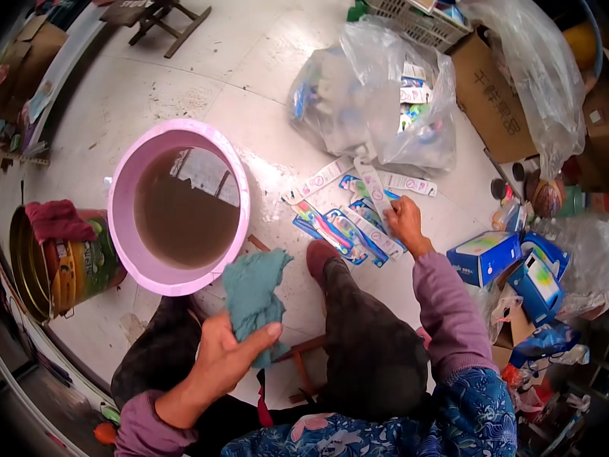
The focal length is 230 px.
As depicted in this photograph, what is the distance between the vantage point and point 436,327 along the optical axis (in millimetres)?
321

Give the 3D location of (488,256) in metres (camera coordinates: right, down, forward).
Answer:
(0.554, 0.090, 0.539)

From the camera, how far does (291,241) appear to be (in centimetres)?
64.9

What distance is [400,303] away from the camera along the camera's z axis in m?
0.689

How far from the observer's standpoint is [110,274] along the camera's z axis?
1.612 feet

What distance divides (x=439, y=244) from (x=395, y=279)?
8.57 inches

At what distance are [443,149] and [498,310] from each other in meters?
0.553

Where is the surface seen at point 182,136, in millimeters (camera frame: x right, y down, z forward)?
(-284, -211, 458)

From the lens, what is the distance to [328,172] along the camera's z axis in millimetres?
633

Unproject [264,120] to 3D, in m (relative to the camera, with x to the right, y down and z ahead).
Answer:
(-0.117, -0.313, 0.625)

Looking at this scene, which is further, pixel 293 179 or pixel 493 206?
pixel 493 206

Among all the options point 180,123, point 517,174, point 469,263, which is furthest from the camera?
point 517,174

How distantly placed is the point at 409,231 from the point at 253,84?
603 mm

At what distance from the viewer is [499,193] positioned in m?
0.708

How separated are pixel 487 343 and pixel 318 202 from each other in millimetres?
535

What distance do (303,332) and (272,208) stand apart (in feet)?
1.227

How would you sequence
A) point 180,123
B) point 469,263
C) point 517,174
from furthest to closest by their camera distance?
point 517,174, point 469,263, point 180,123

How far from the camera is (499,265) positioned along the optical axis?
54.2 centimetres

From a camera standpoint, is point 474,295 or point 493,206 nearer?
point 474,295

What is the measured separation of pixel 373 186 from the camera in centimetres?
51.5

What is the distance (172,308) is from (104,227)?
32.8 centimetres

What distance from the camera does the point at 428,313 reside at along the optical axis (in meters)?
0.345
